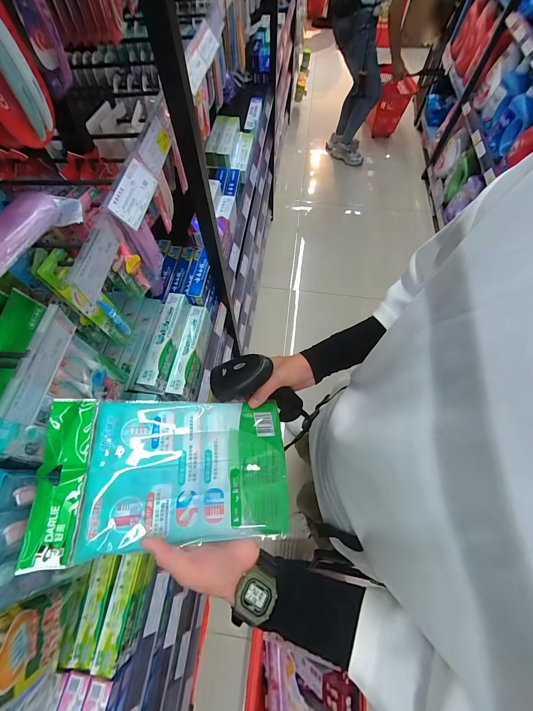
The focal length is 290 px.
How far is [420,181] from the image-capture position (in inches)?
86.54

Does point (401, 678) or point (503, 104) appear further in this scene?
point (503, 104)

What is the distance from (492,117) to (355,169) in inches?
40.04

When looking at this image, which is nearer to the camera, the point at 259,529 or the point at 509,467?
the point at 509,467

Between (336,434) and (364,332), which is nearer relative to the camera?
(336,434)

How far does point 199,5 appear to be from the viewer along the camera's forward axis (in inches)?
24.09

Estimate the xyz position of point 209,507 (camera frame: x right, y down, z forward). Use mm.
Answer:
(-69, 177, 363)

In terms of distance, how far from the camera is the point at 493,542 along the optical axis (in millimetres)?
201

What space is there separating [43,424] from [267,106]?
1.470 m

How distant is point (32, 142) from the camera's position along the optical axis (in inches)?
10.75

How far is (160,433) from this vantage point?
372 millimetres

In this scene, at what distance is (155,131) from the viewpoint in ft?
1.262

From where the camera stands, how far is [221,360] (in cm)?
98.9

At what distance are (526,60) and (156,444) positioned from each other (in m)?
2.191

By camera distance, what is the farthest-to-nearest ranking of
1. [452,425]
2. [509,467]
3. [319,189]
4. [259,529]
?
[319,189] > [259,529] > [452,425] > [509,467]

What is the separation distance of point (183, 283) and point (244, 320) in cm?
56.3

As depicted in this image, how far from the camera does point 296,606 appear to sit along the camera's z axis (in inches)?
13.56

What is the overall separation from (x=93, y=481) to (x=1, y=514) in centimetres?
9.4

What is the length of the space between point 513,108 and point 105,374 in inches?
81.73

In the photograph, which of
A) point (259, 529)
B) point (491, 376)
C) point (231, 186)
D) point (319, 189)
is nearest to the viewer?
point (491, 376)

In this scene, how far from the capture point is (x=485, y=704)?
0.739 ft

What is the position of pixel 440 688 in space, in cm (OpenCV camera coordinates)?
(14.5, 27.6, 27.4)

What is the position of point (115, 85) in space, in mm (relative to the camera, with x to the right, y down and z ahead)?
(-277, -494, 487)
